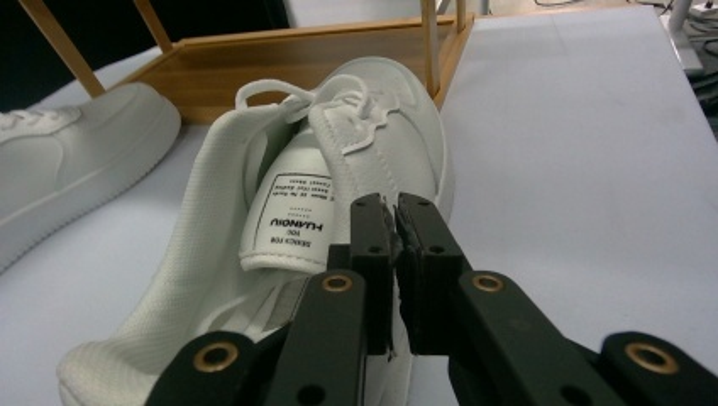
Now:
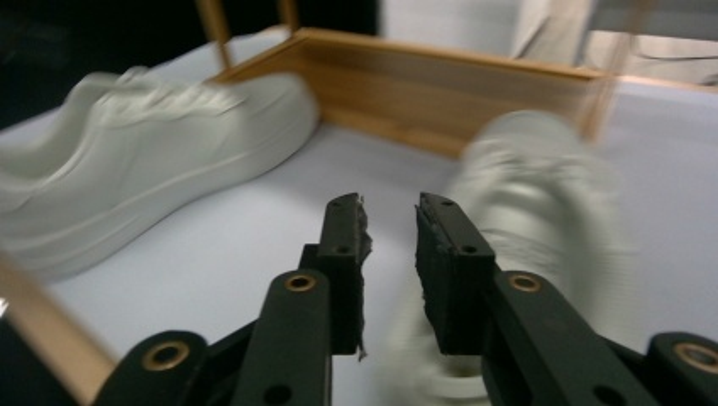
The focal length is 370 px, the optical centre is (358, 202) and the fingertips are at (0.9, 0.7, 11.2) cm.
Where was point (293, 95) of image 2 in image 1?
[142, 101]
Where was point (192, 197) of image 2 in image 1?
[49, 227]
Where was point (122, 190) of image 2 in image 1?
out of view
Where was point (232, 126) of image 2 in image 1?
[70, 144]
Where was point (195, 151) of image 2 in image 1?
[31, 178]
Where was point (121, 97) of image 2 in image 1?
out of view
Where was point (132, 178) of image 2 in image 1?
out of view
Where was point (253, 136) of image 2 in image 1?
[102, 150]
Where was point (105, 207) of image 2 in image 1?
out of view
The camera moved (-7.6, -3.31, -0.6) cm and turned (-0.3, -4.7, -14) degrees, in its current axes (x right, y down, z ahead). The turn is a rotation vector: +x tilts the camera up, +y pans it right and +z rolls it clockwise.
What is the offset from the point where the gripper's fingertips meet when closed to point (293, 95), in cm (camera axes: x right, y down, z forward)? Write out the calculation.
Match in image 1: (142, 101)
Lens distortion: small
Corrected for the turn = (142, 101) rotated by (0.3, 4.7, 14) degrees = (210, 59)
Shift in x = 210 - 293 = -83 px
Pixels from centre = 210 - 358 = -148 px
Depth = (focal length * move right - pixels from centre * move ahead) / shift = (370 * (-7.6) - (-148) * (-0.6)) / (-83) = (-2812 - 88.8) / (-83) = -2900.8 / (-83) = 34.9 cm
Right of the camera = (x - centre x) * depth / focal length = (293 - 358) * 34.9 / 370 = -6.1 cm
Down from the camera = (y - centre y) * depth / focal length = (95 - 202) * 34.9 / 370 = -10.1 cm
From the fingertips = (right, down, depth) - fingertips = (-6.1, -10.1, 34.9) - (0.9, 0.7, 11.2) = (-7.0, -10.8, 23.7) cm
Would closing now pinch that exact spot? no
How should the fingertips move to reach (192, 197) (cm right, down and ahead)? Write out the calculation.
Match in image 1: (49, 227)
Lens distortion: small
Corrected for the turn = (49, 227) rotated by (0.3, 4.7, 14) degrees = (100, 156)
Shift in x = 100 - 192 = -92 px
Pixels from centre = 100 - 358 = -258 px
Depth = (focal length * move right - pixels from centre * move ahead) / shift = (370 * (-7.6) - (-258) * (-0.6)) / (-92) = (-2812 - 154.8) / (-92) = -2966.8 / (-92) = 32.2 cm
Right of the camera ≈ -14.6 cm
Down from the camera ≈ -0.5 cm
From the fingertips = (right, down, depth) - fingertips = (-14.6, -0.5, 32.2) - (0.9, 0.7, 11.2) = (-15.5, -1.2, 21.0) cm
Would closing now pinch that exact spot? no
